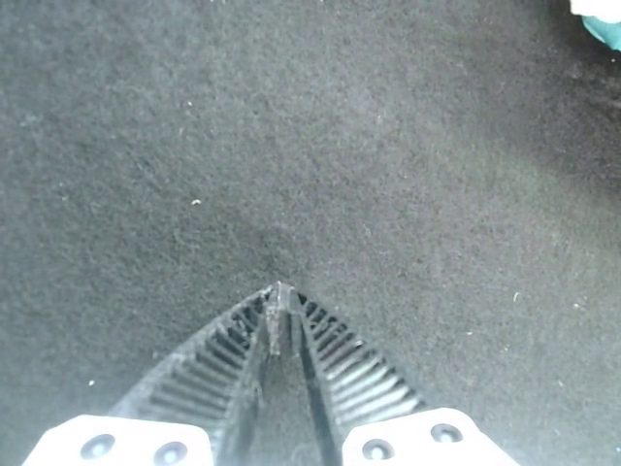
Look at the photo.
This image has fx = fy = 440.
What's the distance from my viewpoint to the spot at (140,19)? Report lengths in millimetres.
129 mm from the camera.

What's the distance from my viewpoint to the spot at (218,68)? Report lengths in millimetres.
130 mm from the camera.

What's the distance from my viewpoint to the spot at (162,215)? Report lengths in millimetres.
125 mm from the camera.

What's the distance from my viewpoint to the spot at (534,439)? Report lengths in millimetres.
134 mm from the camera.

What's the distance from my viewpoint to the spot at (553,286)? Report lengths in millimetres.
141 mm from the camera.

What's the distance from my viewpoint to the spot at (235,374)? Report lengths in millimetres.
92 mm from the camera.

